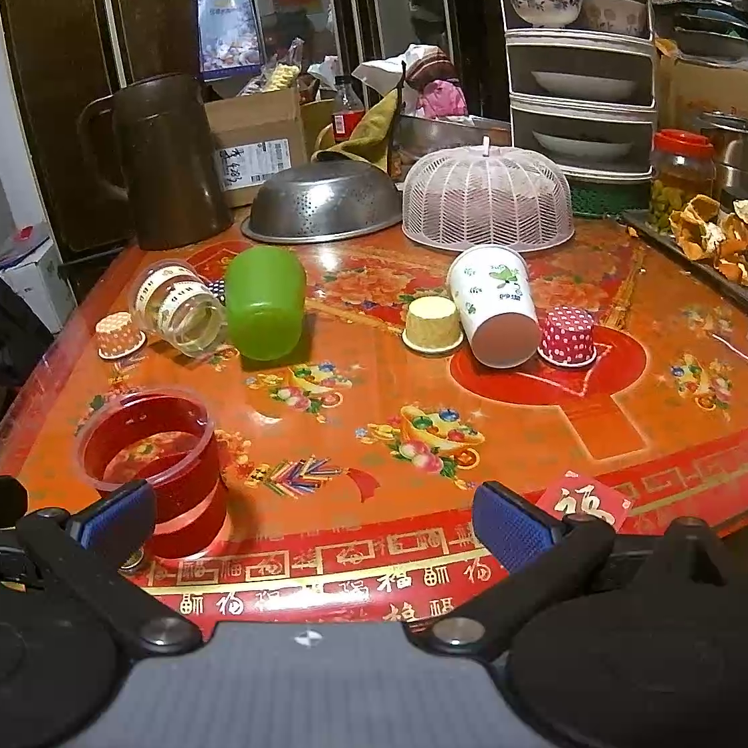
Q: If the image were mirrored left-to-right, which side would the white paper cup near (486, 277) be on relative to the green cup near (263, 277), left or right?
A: left
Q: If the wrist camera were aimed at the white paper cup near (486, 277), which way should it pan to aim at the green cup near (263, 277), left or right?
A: left
